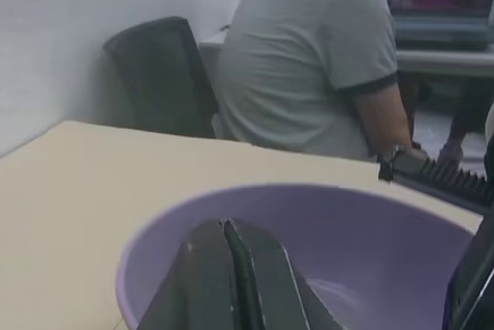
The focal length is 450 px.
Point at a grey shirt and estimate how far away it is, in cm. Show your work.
Location: (307, 46)
Endpoints: (227, 33), (397, 67)
Span in pixels = √((397 − 227)² + (67 − 33)²) = 173 px
Real span ≈ 34.4 cm
Distance from the camera = focal length × real span / span in pixels = 450 × 34.4 / 173 = 89.5 cm
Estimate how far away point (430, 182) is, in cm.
15.5
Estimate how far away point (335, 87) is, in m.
0.86
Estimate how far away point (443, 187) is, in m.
0.15
